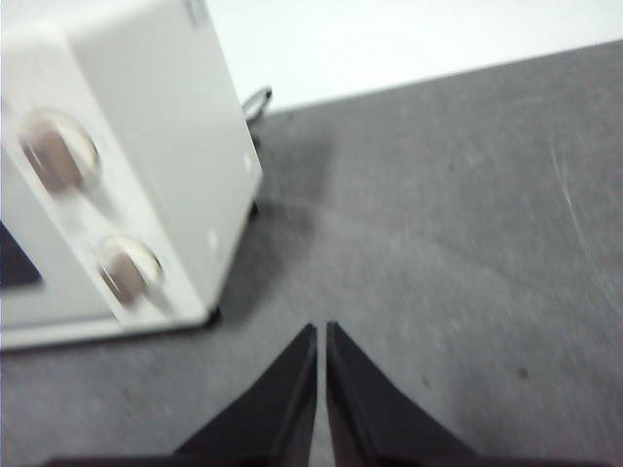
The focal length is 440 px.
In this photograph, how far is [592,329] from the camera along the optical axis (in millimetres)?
248

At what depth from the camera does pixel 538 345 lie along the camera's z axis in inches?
9.75

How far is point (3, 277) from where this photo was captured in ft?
0.953

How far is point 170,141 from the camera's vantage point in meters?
0.269

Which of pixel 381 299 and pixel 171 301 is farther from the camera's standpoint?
pixel 381 299

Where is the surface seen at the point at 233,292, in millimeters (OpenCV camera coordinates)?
(-68, 48, 348)

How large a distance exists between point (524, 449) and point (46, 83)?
0.281m

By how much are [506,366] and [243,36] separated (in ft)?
1.898

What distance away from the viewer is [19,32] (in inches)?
7.69

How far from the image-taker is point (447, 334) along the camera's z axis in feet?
0.881

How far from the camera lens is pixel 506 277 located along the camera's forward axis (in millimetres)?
295

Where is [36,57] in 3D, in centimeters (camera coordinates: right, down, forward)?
(-12.9, -8.0, 20.0)

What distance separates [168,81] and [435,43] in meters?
0.470

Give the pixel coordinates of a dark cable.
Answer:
[255,101]

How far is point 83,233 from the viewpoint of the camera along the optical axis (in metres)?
0.254

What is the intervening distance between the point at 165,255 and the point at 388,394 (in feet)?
0.679

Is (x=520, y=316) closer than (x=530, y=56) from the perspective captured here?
Yes

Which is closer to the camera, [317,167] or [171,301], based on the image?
[171,301]
